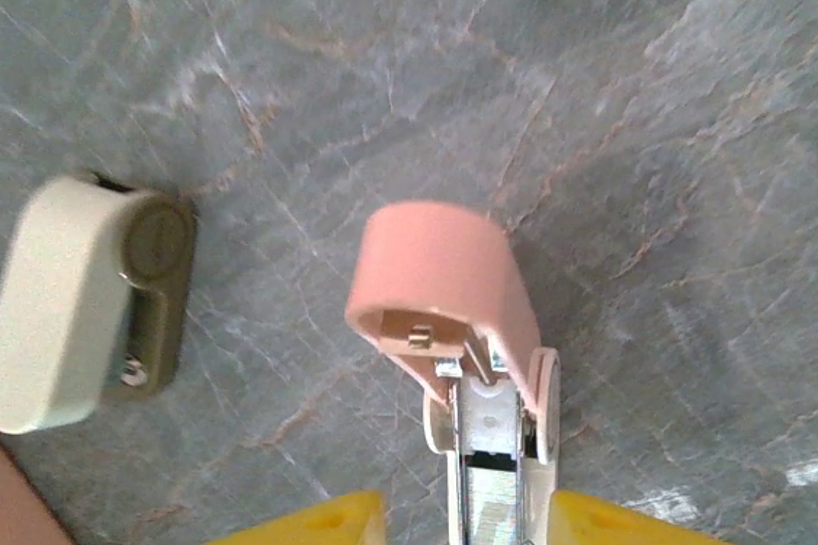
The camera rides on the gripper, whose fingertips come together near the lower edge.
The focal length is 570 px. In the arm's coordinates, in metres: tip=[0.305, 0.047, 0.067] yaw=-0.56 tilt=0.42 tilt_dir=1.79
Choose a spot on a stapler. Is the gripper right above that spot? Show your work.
Stapler: at (439, 288)
Where the gripper would land: (513, 442)
Error right in the picture ≈ 0.001 m
Error up in the picture ≈ 0.040 m
Picture right, in the arm's axes = (cos(yaw), sin(yaw)) = (cos(-0.56), sin(-0.56)) = (0.847, -0.531)
Picture up, in the arm's axes = (-sin(yaw), cos(yaw)) = (0.531, 0.847)
Move = error right × picture right + error up × picture up = 0.001 × (0.847, -0.531) + 0.040 × (0.531, 0.847) = (0.022, 0.033) m
Target = tip + move = (0.305, 0.047) + (0.022, 0.033) = (0.327, 0.080) m
Distance to move = √(0.022² + 0.033²) = 0.040 m
Lined up (within 0.02 m)? 0.040 ≥ 0.02, so no
